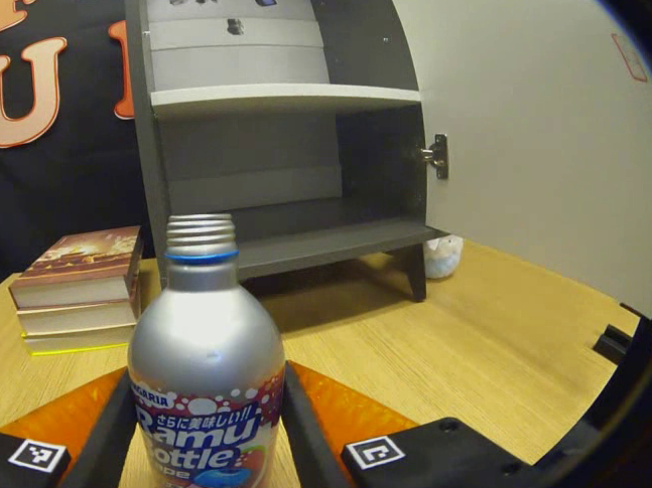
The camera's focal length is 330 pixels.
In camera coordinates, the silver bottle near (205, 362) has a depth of 9.3 cm.
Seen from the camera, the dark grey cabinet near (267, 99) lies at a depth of 31.8 cm.
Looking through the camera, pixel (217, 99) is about 27.6 cm away.
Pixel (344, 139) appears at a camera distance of 62.5 cm.
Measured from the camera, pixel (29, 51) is 41.7 cm away.
